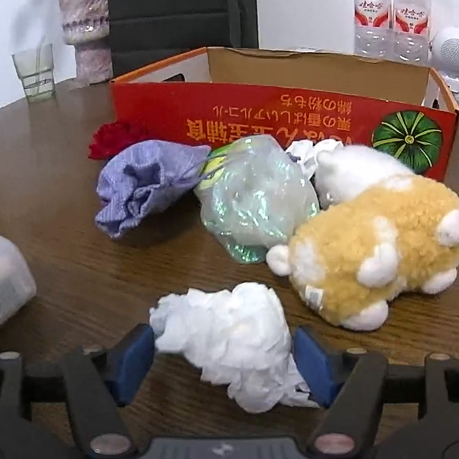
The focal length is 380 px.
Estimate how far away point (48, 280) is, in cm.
22.2
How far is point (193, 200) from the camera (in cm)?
28.8
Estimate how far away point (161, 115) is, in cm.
34.9
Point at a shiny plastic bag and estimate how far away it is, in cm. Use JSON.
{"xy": [253, 201], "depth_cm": 19.7}
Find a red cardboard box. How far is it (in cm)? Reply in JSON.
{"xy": [274, 119], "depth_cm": 30.7}
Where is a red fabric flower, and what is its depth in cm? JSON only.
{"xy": [113, 137], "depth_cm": 33.6}
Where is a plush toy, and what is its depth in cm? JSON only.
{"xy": [377, 252], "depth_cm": 15.1}
